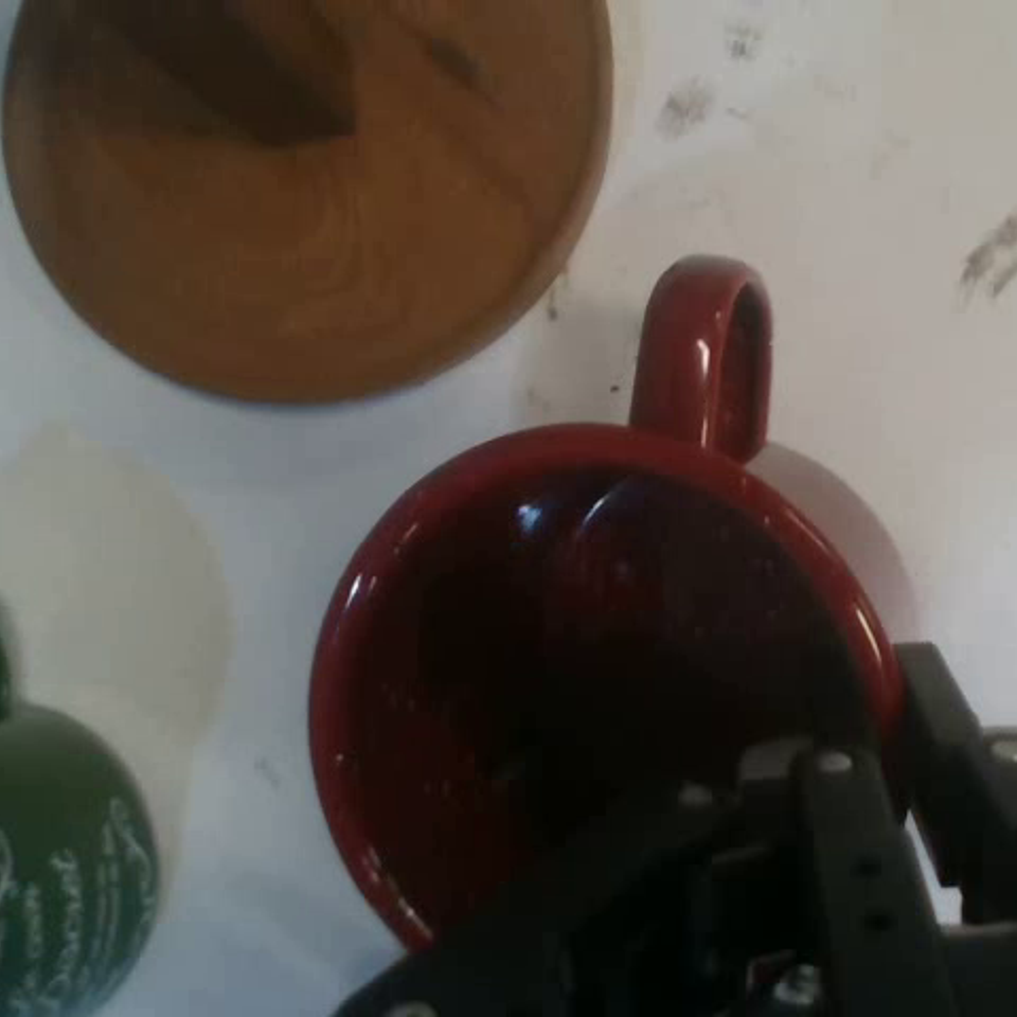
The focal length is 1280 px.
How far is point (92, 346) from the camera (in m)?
0.315
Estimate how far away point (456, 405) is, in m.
0.301
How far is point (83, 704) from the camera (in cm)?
31.0
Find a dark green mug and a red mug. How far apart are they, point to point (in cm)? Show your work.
Dark green mug: pixel (62, 869), depth ≈ 26.4 cm
Red mug: pixel (590, 609), depth ≈ 23.8 cm
Offset in the image plane ≈ 12.2 cm
Depth offset = 26.4 - 23.8 = 2.6 cm
Total distance = √(offset in the image plane² + depth offset²) = √(12.2² + 2.6²) = 12.5 cm
